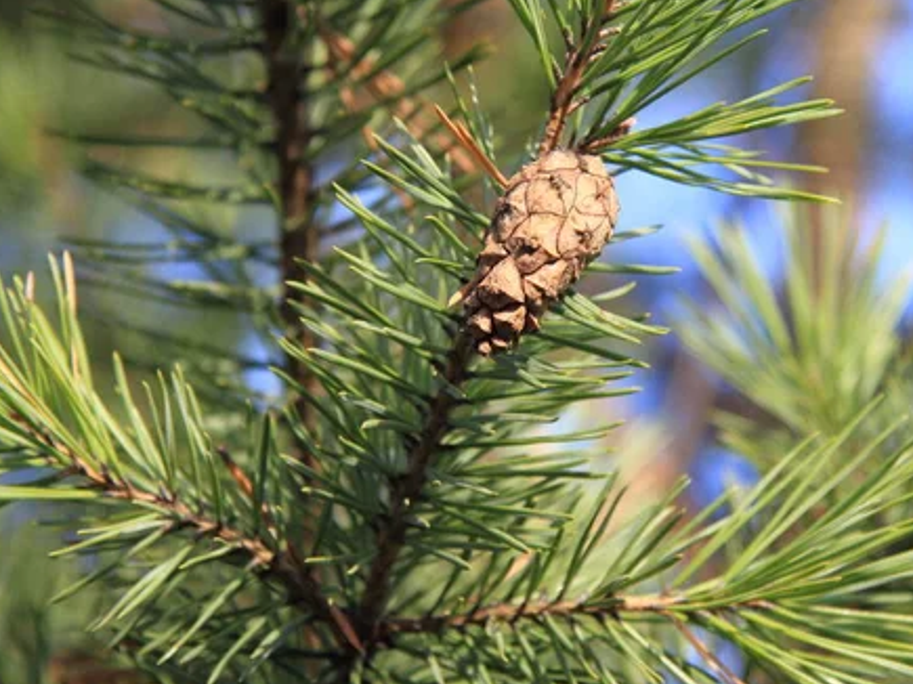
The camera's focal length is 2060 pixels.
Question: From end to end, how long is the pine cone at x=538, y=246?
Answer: It's about 44mm long.

